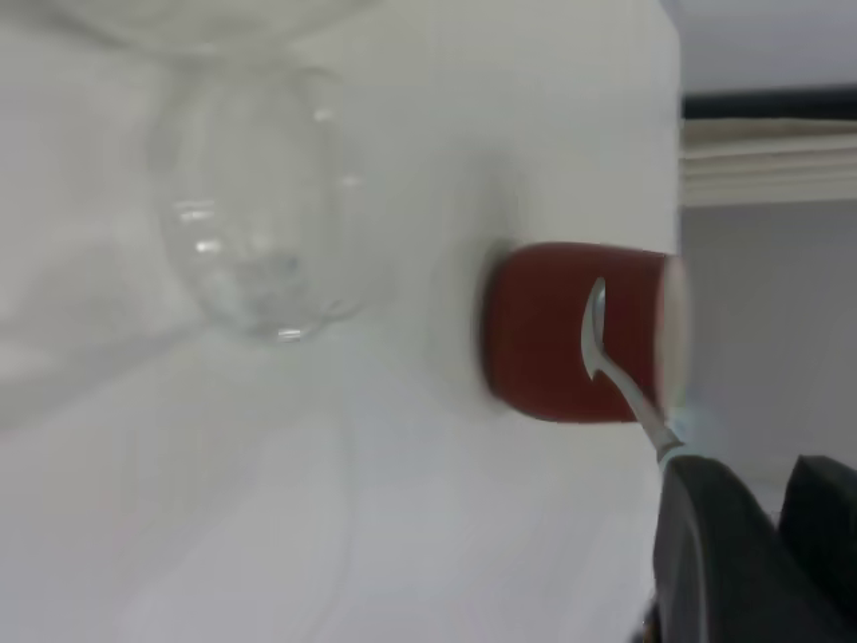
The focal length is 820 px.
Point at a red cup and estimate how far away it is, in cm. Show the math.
Pixel: (540, 287)
Endpoints: (482, 332), (687, 332)
Size in pixels = 687 - 482 = 205 px
Physical size: about 10.0 cm
Distance from the camera = focal length * physical size / size in pixels = 820 * 10.0 / 205 = 40.0 cm
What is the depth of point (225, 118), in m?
0.24
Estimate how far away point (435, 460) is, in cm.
36.9
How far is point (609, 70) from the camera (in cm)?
60.5
